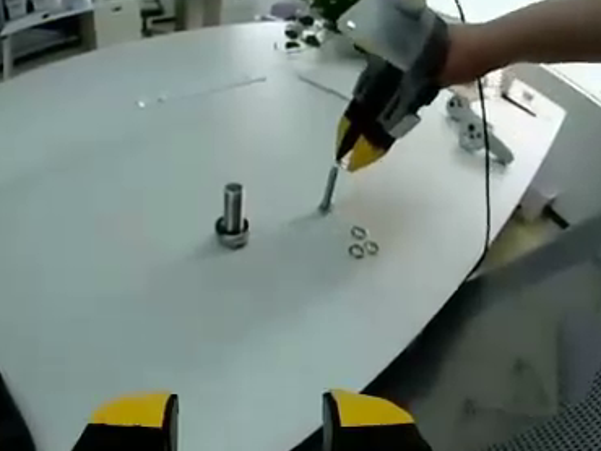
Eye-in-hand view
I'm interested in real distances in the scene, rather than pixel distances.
Between the spot at pixel (153, 26) and the spot at pixel (254, 179), the distance is 460.6cm.
Seen from the camera, the spot at pixel (223, 7) lies at a depth of 275.1cm.
Measured from the camera, the farther of the spot at pixel (320, 237) and the spot at pixel (255, 78) is the spot at pixel (255, 78).
The camera's distance to the spot at pixel (444, 399) comes out to 27.5cm.
The spot at pixel (254, 179) appears at a camera distance of 44.6cm.
Between the spot at pixel (153, 271) and the spot at pixel (153, 26), the lens is nearest to the spot at pixel (153, 271).
The Euclidean distance from the spot at pixel (153, 271) to the spot at pixel (320, 237) measures 18.4cm.
